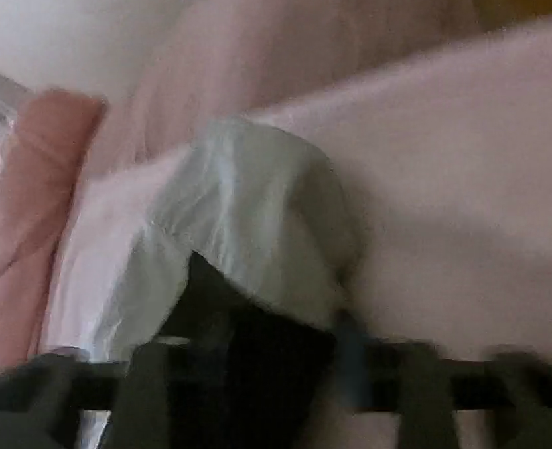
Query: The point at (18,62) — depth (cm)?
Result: 183.5 centimetres
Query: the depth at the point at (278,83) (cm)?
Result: 29.4 centimetres
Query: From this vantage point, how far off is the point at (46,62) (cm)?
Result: 178.9 centimetres
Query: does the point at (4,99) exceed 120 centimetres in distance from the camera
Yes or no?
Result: yes
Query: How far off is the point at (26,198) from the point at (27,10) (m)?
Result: 1.149 metres
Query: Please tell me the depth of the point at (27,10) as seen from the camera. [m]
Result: 1.458 metres
